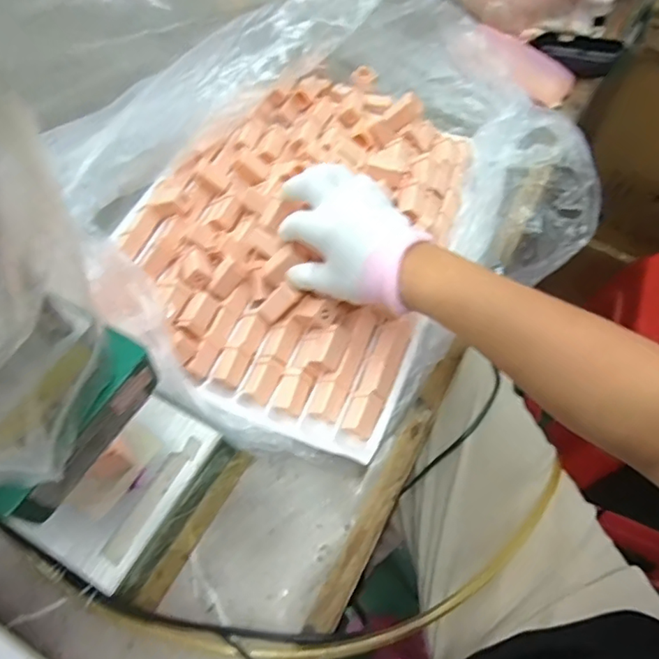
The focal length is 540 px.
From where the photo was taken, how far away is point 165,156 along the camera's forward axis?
54.6cm

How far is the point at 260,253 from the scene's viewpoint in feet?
1.604

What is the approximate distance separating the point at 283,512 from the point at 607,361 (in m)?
0.255

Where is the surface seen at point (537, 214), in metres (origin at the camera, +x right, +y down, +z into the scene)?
(0.203, -0.112, 0.525)

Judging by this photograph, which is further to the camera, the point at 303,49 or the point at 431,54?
the point at 431,54

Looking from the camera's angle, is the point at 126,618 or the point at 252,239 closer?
the point at 126,618

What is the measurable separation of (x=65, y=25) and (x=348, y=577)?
80.0 centimetres

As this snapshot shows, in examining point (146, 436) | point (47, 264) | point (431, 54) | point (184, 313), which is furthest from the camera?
point (431, 54)

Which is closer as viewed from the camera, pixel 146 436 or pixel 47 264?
pixel 47 264

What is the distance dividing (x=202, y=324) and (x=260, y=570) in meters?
0.200

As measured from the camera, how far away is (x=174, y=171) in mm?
551

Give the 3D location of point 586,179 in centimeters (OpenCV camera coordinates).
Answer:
(25.6, -15.0, 53.5)

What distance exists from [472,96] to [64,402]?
54.1 cm

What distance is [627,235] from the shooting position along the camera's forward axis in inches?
35.39

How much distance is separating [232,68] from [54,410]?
0.431m

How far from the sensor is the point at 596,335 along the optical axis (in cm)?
35.4

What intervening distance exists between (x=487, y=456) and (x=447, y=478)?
0.144 ft

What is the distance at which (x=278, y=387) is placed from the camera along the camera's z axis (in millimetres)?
439

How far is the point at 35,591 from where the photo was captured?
1.269ft

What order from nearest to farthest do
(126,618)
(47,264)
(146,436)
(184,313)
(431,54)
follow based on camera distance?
(47,264) < (126,618) < (146,436) < (184,313) < (431,54)

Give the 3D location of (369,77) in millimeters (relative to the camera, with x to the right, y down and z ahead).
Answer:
(47, -293, 625)

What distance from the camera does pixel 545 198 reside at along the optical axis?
530 millimetres

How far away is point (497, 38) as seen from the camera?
61.7 cm
